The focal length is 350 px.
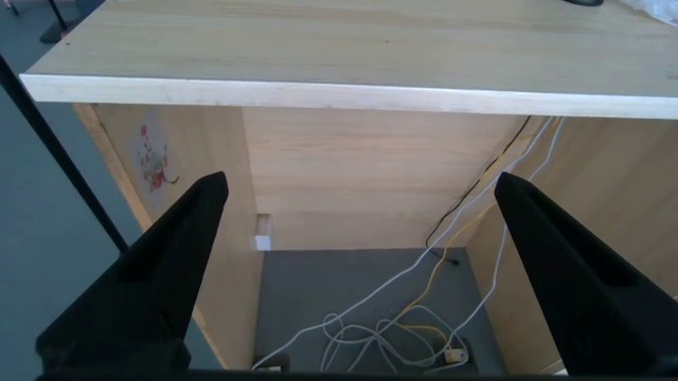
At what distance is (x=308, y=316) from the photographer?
1070 mm

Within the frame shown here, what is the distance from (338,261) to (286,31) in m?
0.976

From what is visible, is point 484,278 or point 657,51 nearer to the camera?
point 657,51

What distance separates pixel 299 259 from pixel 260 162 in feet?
1.368

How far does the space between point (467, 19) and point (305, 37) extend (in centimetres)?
15.5

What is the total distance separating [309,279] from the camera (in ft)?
3.741

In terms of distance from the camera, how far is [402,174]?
3.192 feet

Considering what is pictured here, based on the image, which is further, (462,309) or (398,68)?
(462,309)

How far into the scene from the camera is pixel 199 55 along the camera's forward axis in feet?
0.802

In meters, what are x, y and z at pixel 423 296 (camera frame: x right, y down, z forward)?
(0.279, 0.318, 1.141)

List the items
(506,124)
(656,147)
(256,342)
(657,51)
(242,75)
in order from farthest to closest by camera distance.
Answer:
(256,342), (506,124), (656,147), (657,51), (242,75)

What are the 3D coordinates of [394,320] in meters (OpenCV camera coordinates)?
(0.177, 0.376, 1.089)

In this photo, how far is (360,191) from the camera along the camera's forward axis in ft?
3.331

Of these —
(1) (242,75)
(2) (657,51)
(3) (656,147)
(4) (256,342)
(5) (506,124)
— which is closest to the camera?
(1) (242,75)

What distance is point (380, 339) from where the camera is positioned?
1.056m

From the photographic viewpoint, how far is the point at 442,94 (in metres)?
0.239

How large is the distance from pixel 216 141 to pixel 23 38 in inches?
95.02

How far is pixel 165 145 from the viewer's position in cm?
37.8

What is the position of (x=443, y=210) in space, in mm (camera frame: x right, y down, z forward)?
(332, 33, 1100)

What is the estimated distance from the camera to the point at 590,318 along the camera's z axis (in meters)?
0.084

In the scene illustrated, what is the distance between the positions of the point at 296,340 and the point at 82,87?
0.944 m

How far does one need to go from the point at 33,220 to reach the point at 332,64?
164.7cm

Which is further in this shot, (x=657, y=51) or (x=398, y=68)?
(x=657, y=51)
